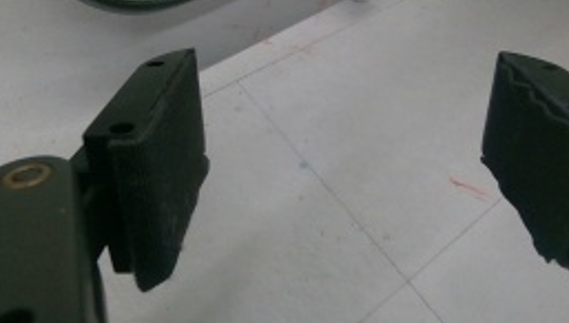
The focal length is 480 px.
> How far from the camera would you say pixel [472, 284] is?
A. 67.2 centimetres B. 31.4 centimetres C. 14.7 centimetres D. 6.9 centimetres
C
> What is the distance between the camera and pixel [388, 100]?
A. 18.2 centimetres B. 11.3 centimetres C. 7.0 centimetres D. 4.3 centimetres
A
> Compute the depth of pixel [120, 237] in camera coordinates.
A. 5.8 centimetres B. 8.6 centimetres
B
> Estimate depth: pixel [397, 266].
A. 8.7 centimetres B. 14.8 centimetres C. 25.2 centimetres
B
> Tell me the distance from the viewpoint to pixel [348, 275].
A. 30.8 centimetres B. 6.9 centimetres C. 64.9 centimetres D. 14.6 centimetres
D
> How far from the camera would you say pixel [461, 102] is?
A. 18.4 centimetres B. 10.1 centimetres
A
